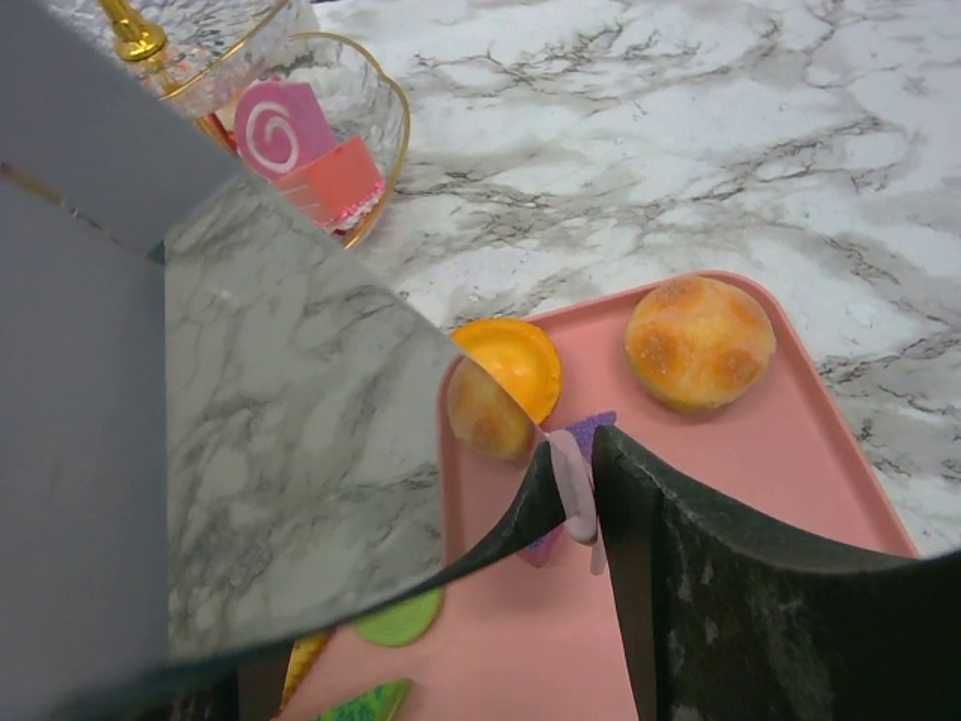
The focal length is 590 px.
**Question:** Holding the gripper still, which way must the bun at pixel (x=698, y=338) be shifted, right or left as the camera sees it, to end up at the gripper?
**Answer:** left

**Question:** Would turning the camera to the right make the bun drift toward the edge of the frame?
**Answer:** no

